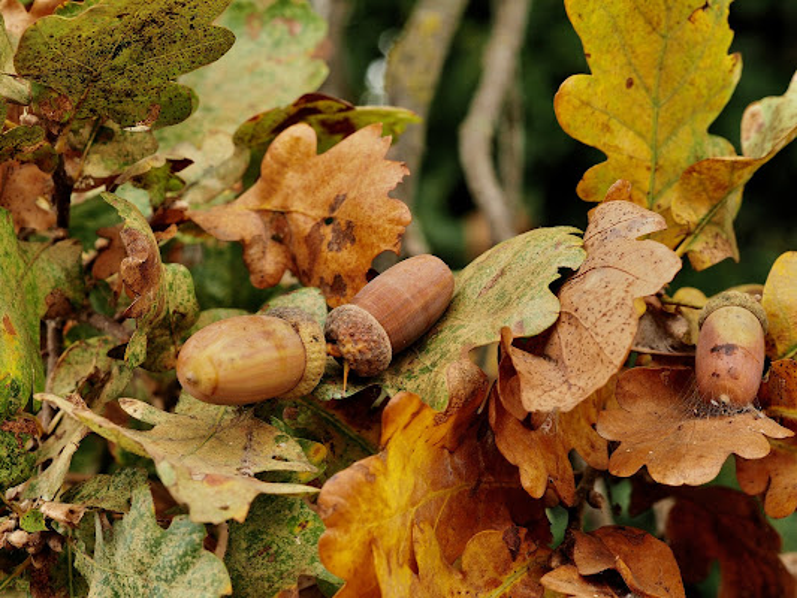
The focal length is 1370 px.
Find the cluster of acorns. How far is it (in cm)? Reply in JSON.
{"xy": [308, 347], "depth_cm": 27.5}
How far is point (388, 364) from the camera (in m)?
0.280
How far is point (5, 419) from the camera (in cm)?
28.2
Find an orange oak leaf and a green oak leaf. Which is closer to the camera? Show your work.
Orange oak leaf: pixel (316, 211), depth ≈ 31.8 cm
Green oak leaf: pixel (202, 452), depth ≈ 26.1 cm
Depths: 26.1 < 31.8
Closer: green oak leaf
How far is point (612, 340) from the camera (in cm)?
25.2
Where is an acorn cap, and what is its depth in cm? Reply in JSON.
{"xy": [310, 346], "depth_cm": 27.6}
